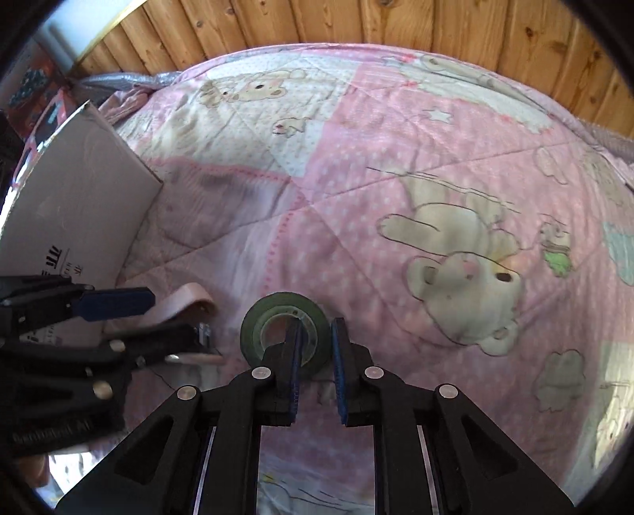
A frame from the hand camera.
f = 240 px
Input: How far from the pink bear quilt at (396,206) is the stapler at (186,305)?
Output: Close to 0.139 m.
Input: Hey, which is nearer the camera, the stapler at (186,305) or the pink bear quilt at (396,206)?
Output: The stapler is closer to the camera.
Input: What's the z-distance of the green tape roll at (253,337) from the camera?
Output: 0.126 m.
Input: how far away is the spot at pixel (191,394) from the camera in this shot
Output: The camera is 0.066 m from the spot at pixel (191,394).
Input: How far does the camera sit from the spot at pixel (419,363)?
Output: 0.112 m from the camera.
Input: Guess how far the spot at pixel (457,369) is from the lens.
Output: The spot at pixel (457,369) sits about 0.106 m away.
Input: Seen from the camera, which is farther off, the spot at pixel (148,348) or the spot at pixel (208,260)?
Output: The more distant is the spot at pixel (208,260).
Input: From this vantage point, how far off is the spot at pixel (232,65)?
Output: Depth: 0.272 m.
